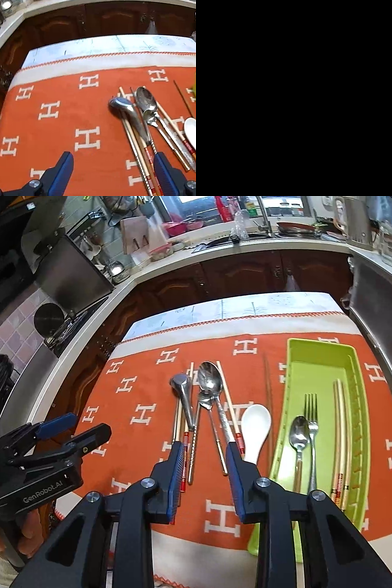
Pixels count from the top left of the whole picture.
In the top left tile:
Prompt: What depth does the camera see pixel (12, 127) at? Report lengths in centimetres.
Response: about 29.1 centimetres

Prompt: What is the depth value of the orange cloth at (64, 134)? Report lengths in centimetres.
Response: about 26.9 centimetres

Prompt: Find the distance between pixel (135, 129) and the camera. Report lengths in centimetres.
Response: about 25.7 centimetres

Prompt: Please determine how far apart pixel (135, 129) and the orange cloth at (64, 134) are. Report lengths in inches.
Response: about 5.2 inches

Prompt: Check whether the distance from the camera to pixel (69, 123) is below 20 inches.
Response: yes

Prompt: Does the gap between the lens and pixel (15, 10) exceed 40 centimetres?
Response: yes

